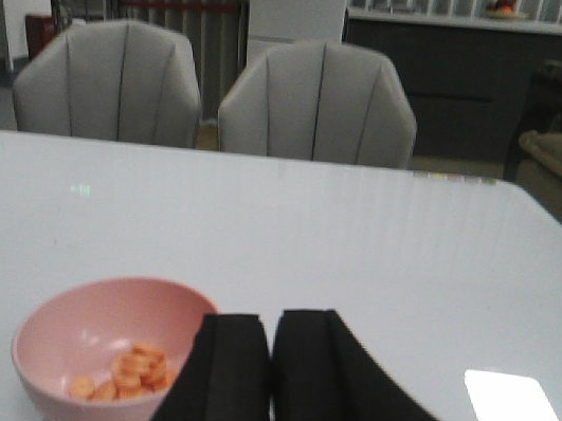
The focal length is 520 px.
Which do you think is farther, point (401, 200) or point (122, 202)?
point (401, 200)

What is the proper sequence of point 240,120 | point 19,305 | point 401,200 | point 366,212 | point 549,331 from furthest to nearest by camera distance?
point 240,120, point 401,200, point 366,212, point 549,331, point 19,305

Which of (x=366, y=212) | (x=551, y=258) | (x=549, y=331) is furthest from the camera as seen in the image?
(x=366, y=212)

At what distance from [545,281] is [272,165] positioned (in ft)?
1.51

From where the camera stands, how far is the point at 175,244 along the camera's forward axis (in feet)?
1.95

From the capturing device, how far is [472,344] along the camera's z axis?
47.2cm

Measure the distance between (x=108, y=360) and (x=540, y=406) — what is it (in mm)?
328

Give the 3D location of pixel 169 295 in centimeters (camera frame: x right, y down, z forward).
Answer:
(-8.8, 6.7, 40.7)

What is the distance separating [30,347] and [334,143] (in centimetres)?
106.3

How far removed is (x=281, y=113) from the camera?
131.5cm

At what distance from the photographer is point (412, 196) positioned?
0.82 metres

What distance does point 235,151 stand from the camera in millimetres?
1270

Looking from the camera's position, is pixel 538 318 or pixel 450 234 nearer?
pixel 538 318

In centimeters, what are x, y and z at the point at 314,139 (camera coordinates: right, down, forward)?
(8.7, -18.4, 134.7)

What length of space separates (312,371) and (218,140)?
120.5 centimetres

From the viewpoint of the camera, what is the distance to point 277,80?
51.30 inches

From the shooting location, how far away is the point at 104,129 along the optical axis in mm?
1388

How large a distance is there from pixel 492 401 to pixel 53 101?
1.25m

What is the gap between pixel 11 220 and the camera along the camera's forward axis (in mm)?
614

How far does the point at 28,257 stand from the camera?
536 millimetres

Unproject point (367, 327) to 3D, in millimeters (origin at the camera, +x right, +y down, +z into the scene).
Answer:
(79, 107, 480)

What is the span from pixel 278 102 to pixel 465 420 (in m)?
1.03
